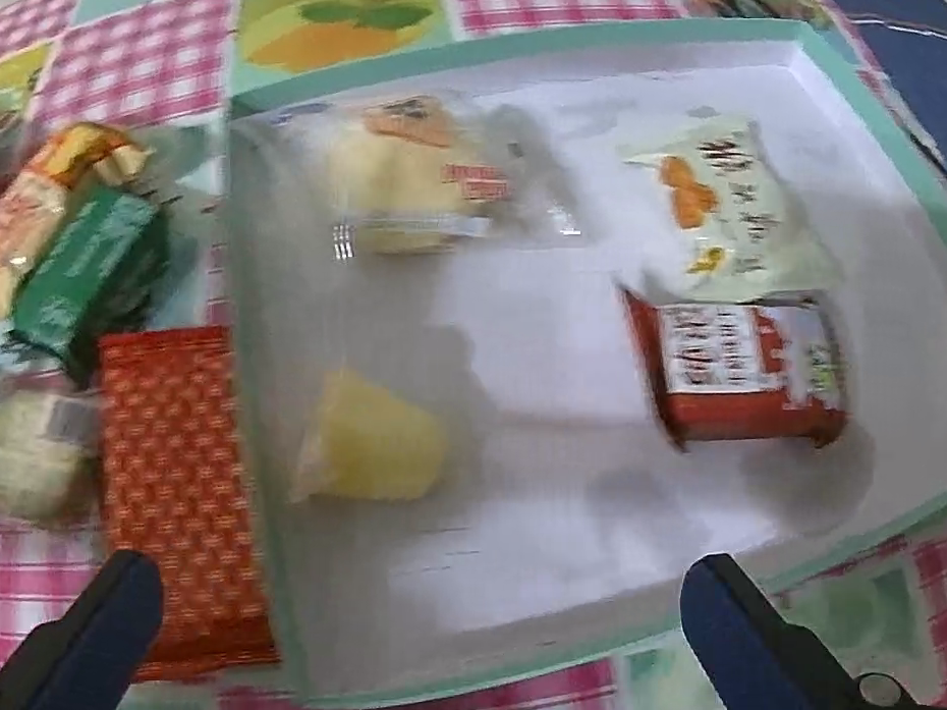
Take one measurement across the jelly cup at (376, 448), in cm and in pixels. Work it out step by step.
Actual span ≈ 3.2 cm
Edge pixels: (357, 501), (396, 394)
Span in pixels = √((396 − 357)² + (501 − 394)²) = 114 px
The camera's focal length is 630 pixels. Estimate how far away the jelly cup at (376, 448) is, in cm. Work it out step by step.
Depth = focal length × actual span / span in pixels = 630 × 3.2 / 114 = 17.7 cm
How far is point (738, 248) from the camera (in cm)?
20.4
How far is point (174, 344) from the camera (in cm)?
21.4
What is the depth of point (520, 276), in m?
0.226
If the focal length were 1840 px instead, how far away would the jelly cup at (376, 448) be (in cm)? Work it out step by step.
Depth = focal length × actual span / span in pixels = 1840 × 3.2 / 114 = 51.6 cm
